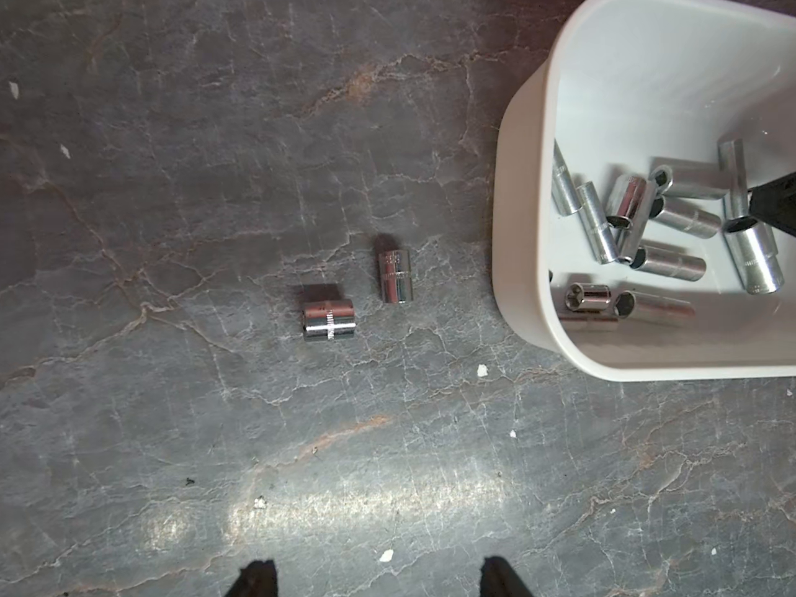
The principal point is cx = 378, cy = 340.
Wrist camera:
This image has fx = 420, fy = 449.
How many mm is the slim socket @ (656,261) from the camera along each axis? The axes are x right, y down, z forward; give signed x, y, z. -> (174, -47, 260)
